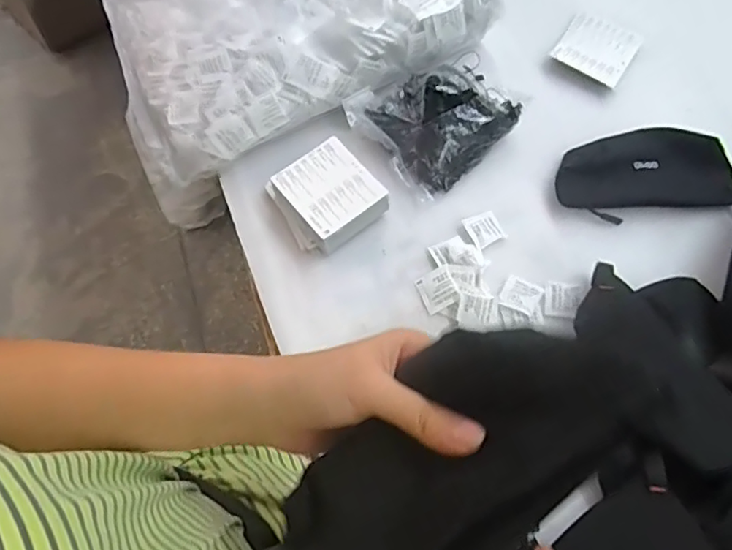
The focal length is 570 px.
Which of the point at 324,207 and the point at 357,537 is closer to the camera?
the point at 357,537

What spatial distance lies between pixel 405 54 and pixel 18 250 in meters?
1.361

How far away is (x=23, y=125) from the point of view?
178.5cm

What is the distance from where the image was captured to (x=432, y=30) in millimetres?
683

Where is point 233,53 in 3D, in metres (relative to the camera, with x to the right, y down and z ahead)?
(-0.152, -0.254, 0.652)

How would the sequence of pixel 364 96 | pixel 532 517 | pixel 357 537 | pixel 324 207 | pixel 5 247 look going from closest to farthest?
pixel 532 517 → pixel 357 537 → pixel 324 207 → pixel 364 96 → pixel 5 247

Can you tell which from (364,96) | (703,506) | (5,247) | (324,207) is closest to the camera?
(703,506)

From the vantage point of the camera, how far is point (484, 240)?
2.051ft

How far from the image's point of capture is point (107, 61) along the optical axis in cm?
175.9

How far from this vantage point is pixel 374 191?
61.8 cm

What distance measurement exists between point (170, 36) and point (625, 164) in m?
0.548

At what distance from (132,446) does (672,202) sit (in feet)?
1.961

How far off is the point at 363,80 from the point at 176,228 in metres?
1.015

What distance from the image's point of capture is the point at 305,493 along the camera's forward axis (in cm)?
27.9

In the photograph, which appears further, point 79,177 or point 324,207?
point 79,177

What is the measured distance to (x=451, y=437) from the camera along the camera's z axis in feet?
0.802

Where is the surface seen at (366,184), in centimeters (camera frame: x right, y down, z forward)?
(0.0, -9.9, 62.4)

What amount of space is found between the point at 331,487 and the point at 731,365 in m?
0.459

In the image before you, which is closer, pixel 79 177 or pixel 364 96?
pixel 364 96

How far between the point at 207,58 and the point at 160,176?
913 mm

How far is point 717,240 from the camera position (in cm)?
62.3

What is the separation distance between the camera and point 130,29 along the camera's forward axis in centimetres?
72.5

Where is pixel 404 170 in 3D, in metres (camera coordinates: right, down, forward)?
(0.045, -0.121, 0.665)
